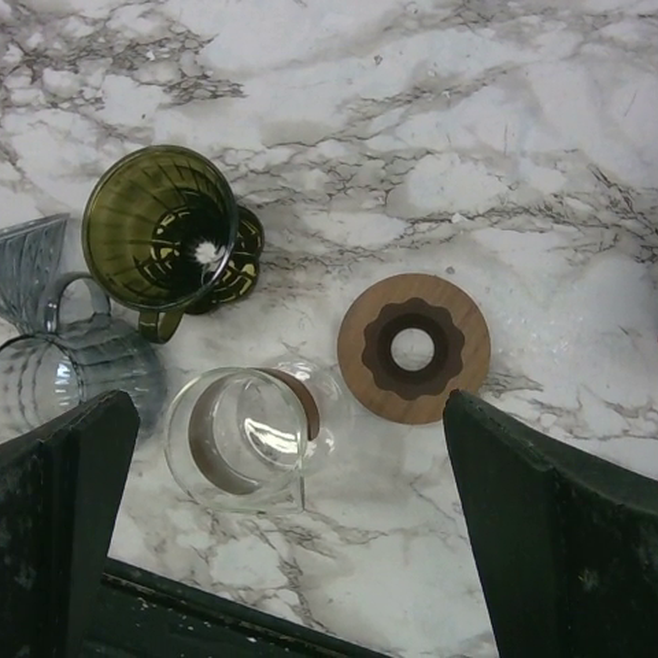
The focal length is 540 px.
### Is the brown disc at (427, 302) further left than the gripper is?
nope

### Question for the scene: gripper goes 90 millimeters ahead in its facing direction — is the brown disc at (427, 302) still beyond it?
yep

